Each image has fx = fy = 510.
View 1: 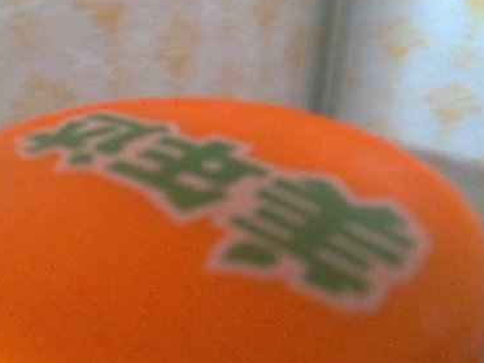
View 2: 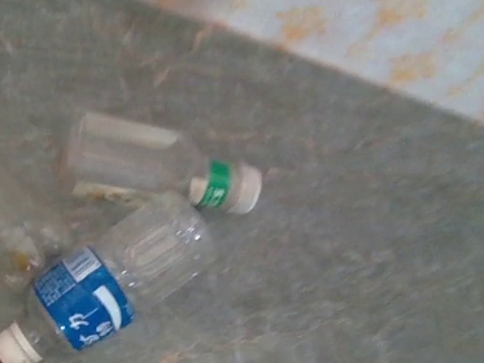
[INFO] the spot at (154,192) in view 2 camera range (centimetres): 38.4
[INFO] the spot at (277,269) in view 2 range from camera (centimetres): 45.8
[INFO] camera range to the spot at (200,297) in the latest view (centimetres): 41.3
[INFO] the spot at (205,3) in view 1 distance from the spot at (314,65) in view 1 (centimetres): 23.8
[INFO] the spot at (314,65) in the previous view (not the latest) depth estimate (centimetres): 64.1
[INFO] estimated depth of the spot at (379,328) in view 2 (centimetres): 48.7
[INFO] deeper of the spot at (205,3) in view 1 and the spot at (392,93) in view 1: spot at (392,93) in view 1
